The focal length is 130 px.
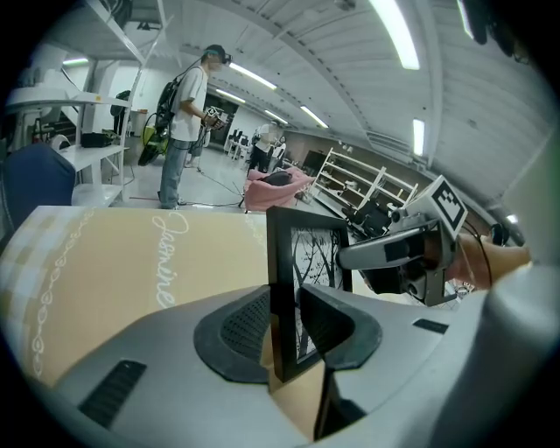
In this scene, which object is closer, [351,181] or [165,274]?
[165,274]

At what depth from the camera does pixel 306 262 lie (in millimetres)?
118

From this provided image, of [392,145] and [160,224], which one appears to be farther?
[392,145]

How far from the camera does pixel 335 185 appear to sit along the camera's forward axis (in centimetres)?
434.5

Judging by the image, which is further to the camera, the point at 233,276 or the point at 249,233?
the point at 249,233

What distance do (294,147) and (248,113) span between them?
247.6cm

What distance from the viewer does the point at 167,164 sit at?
944 millimetres

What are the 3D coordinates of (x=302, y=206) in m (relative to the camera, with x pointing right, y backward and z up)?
(0.529, -3.612, 0.452)

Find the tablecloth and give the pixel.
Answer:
[88, 288]

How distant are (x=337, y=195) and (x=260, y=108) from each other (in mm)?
4810

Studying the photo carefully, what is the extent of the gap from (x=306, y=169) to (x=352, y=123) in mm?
2320

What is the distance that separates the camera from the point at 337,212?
4130mm

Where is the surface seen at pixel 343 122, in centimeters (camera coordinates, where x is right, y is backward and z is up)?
(195.5, -347.2, 326.6)

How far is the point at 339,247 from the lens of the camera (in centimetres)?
15.4

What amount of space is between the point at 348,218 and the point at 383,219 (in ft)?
3.065

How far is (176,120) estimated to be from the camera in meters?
0.763

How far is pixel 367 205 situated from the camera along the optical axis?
324.1 centimetres

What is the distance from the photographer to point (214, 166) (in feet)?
10.989
